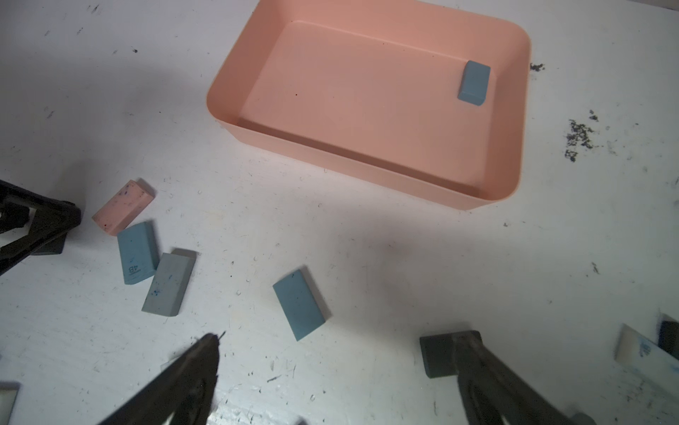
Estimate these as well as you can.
In the camera image, which way does the gripper travel when it goes straight from the blue-grey eraser @ column 138, row 248 over to the blue eraser @ column 477, row 71: right or left? Answer: right
When the blue-grey eraser @ column 138, row 248 is dragged toward the photo's centre, which side of it trails, left or right? Answer: left
